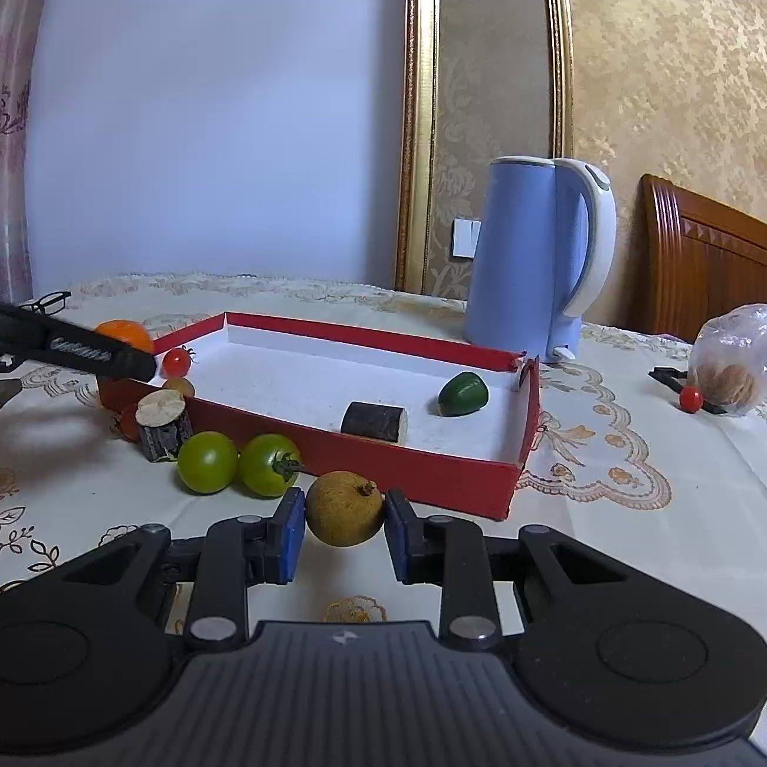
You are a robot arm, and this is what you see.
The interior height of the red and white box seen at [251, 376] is 3.2cm.
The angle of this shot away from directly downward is 67 deg.
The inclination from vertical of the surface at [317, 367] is 88 deg.
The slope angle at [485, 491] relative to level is 89 deg.
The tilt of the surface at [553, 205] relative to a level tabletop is 85 deg.
